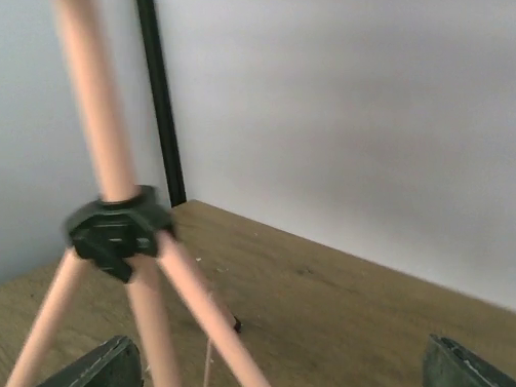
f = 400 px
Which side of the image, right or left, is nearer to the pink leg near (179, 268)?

Left

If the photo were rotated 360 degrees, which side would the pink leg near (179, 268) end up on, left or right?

Left

